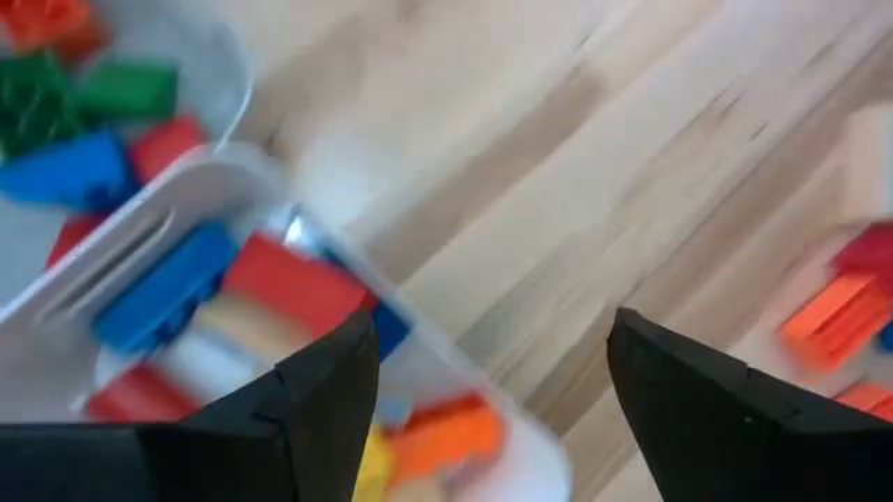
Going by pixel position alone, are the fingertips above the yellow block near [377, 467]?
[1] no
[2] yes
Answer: 2
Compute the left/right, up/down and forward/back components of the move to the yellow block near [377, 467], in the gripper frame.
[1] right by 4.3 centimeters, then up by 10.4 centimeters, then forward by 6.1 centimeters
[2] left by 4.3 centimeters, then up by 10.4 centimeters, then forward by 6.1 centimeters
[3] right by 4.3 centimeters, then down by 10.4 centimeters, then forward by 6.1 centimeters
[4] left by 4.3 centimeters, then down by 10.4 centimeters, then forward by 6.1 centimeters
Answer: 4
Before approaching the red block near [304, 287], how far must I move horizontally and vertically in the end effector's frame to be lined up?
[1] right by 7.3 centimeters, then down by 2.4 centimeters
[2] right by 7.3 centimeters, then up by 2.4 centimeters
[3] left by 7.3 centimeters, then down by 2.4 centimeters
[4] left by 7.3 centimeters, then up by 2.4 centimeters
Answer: 3
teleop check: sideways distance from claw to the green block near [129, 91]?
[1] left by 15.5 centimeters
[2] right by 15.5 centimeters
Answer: 1
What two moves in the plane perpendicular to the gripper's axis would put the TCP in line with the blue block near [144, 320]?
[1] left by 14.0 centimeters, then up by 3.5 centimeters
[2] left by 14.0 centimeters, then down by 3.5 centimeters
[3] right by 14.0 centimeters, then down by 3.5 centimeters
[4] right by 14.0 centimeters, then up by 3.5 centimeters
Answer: 2
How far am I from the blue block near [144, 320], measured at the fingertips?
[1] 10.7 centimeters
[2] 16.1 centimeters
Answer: 2
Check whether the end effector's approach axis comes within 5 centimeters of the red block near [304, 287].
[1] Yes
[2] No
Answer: 2
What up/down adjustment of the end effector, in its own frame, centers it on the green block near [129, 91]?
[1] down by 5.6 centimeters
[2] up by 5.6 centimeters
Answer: 2
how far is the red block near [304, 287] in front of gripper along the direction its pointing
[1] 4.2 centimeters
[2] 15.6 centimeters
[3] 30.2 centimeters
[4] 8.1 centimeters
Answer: 4
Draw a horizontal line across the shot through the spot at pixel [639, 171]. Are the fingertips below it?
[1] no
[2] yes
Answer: 2
